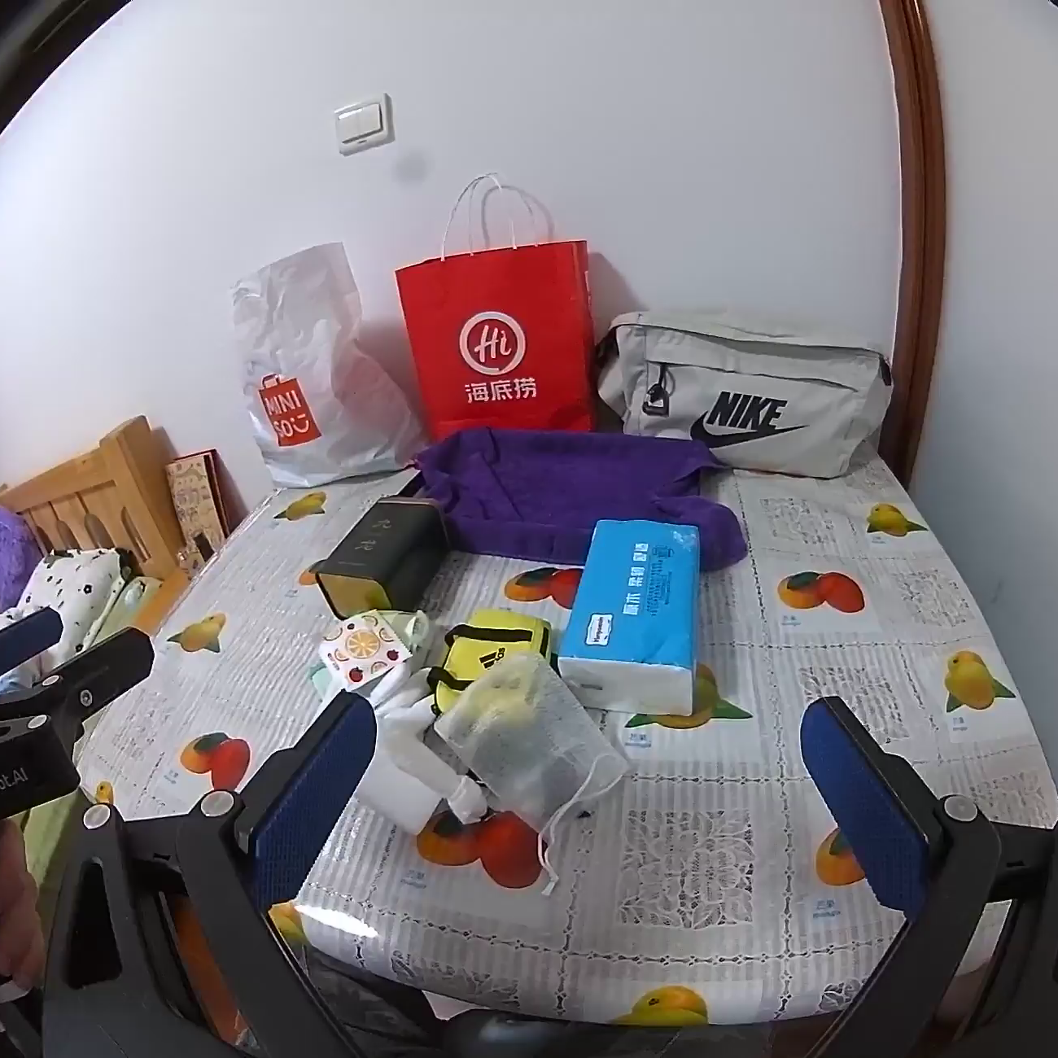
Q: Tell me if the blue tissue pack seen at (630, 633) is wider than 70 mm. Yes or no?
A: yes
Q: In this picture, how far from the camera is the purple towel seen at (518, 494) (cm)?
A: 57.9 cm
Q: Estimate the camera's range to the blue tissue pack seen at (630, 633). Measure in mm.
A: 324 mm
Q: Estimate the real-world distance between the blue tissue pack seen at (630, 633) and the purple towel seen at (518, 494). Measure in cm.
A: 30.3 cm
